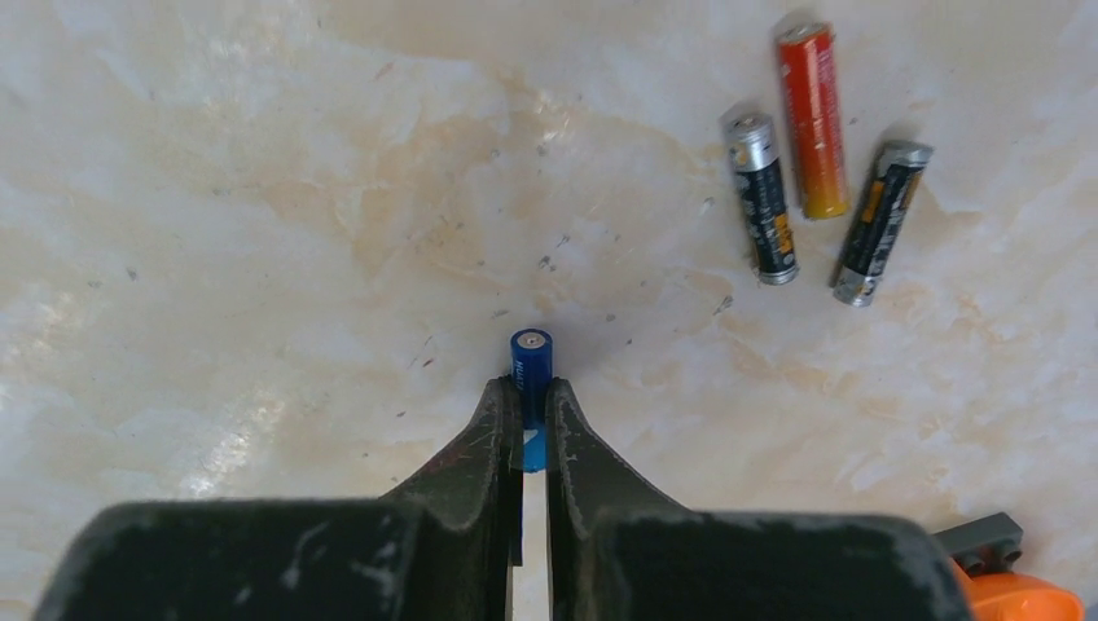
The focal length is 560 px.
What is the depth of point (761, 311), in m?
0.16
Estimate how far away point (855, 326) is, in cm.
16.5
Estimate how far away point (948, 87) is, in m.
0.13
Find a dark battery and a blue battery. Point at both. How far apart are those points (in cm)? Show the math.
Dark battery: at (905, 155), depth ~ 13.1 cm
Blue battery: at (531, 342), depth ~ 13.8 cm
Difference in the image plane ~ 9.9 cm
Depth difference = 13.8 - 13.1 = 0.7 cm
Total distance = sqrt(difference in the image plane**2 + depth difference**2) = sqrt(9.9**2 + 0.7**2) = 9.9 cm
